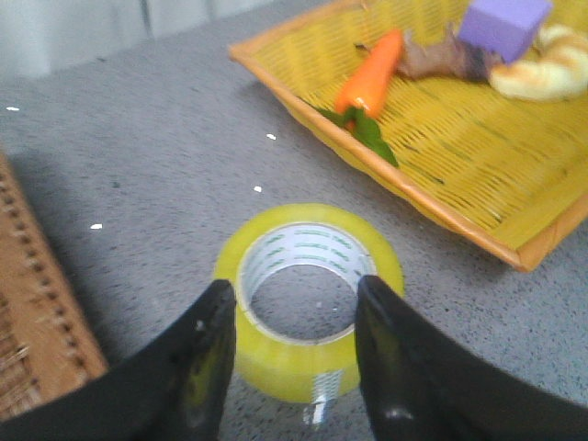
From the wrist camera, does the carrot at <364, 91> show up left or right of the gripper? Right
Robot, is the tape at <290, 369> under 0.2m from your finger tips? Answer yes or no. Yes
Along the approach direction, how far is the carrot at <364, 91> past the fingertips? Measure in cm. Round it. Approx. 29cm
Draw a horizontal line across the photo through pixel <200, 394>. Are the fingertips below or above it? Above
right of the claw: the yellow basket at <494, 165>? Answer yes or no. Yes
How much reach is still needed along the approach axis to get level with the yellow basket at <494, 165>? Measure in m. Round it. Approx. 0.27m
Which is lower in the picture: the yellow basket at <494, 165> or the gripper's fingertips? The gripper's fingertips
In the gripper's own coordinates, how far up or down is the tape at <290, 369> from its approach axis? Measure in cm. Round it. 9cm down
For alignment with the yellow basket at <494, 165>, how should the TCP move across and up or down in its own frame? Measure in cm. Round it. 17cm to the right / 3cm down
